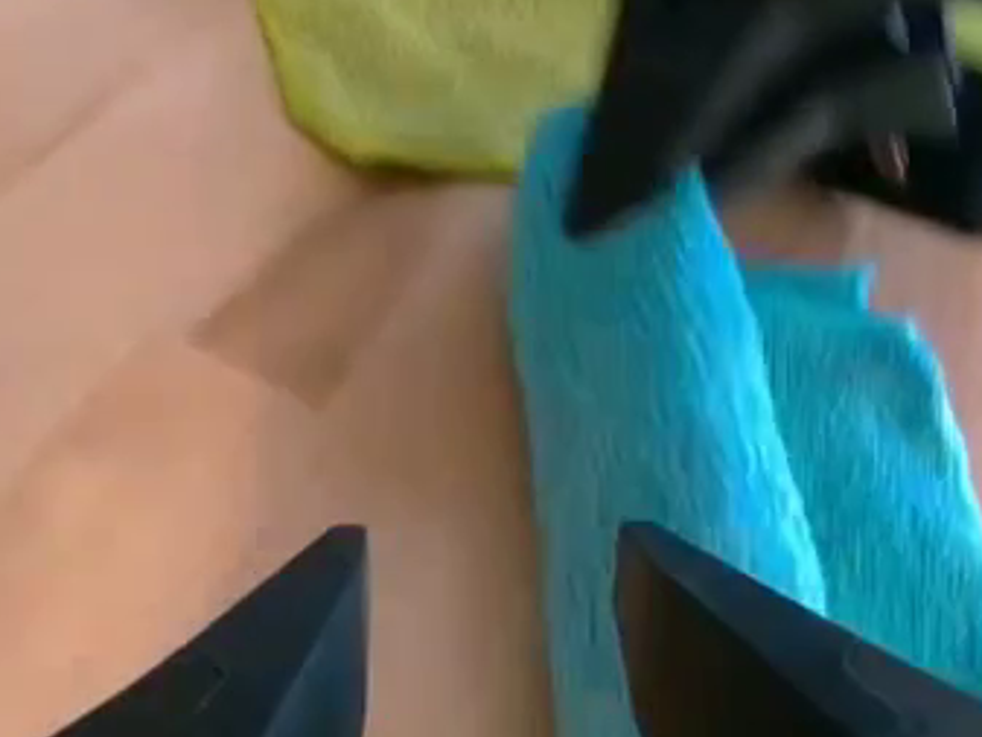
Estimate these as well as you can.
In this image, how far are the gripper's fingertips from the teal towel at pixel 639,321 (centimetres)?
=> 7.9 cm
